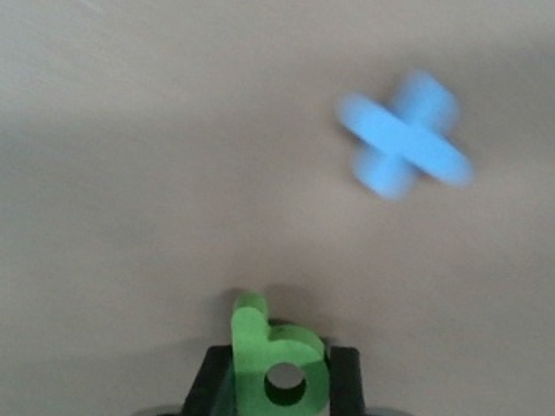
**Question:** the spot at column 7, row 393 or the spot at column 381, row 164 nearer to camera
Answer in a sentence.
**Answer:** Looking at the spot at column 7, row 393 and the spot at column 381, row 164, the camera sits closer to the spot at column 381, row 164.

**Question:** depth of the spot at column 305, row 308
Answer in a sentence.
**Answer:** The spot at column 305, row 308 appears at a camera distance of 16.5 cm.

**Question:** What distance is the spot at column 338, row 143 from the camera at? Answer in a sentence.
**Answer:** As far as I can tell, the spot at column 338, row 143 is 15.3 cm from the camera.

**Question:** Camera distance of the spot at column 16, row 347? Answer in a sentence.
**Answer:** The spot at column 16, row 347 sits 17.3 cm from the camera.

